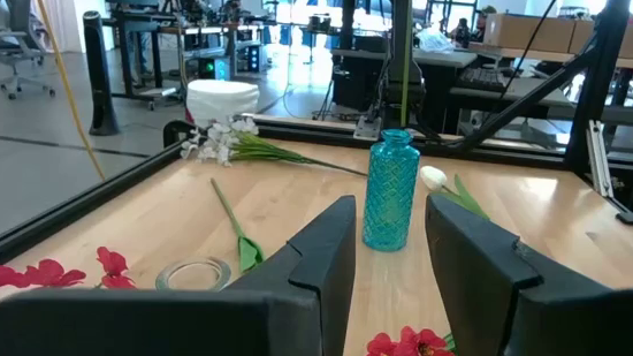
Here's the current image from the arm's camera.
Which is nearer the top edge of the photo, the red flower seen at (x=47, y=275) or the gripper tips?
The gripper tips are nearer the top of the photo than the red flower seen at (x=47, y=275).

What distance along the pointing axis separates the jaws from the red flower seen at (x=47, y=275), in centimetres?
10.1 cm ahead.

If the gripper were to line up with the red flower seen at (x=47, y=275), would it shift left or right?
The answer is left.

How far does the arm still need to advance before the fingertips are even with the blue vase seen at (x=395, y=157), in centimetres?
The blue vase seen at (x=395, y=157) is 27.1 cm ahead.

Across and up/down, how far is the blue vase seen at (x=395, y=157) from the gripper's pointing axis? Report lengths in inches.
The sideways and vertical offset from the gripper's axis to the blue vase seen at (x=395, y=157) is 1.2 in to the right and 3.2 in down.

